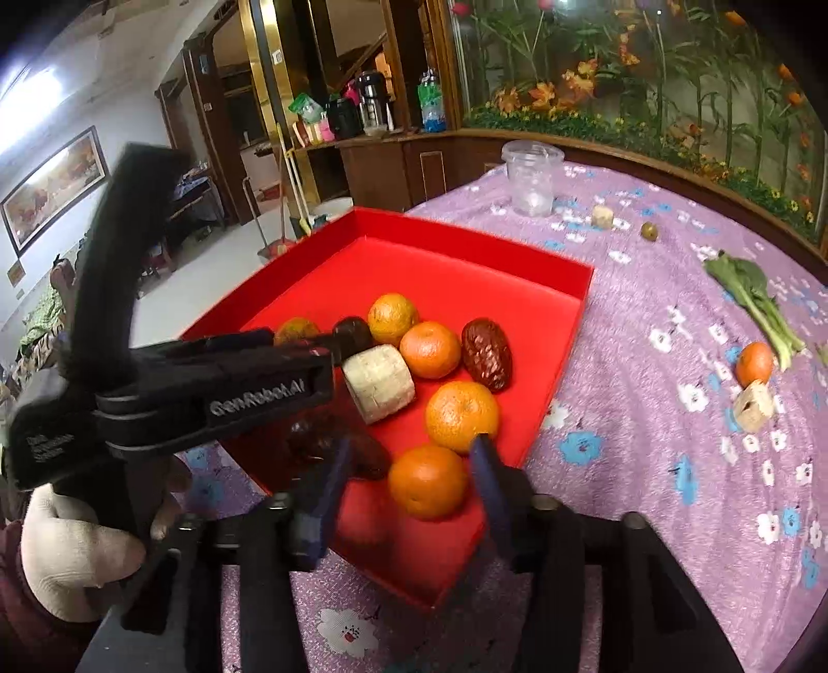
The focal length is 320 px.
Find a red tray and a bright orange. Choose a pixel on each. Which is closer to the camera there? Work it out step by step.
Red tray: pixel (458, 276), depth ≈ 25.4 cm
Bright orange: pixel (461, 410), depth ≈ 13.9 cm
Compare the depths: 13.9 < 25.4
Closer: bright orange
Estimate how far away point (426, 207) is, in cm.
38.4
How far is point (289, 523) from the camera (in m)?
0.068
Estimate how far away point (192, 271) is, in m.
2.388
